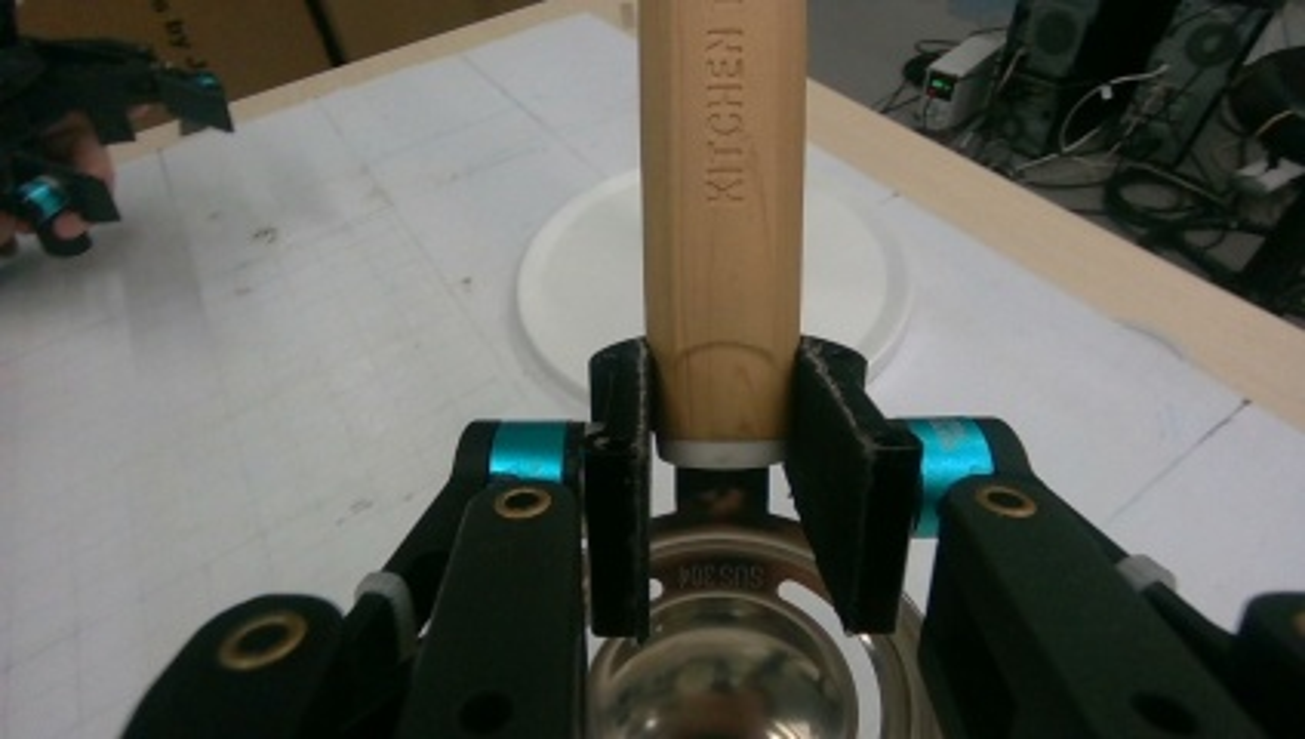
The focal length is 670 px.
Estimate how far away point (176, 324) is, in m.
0.377
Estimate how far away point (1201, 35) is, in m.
1.273
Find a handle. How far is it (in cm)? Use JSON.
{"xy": [724, 201], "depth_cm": 9.7}
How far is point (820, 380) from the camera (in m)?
0.091
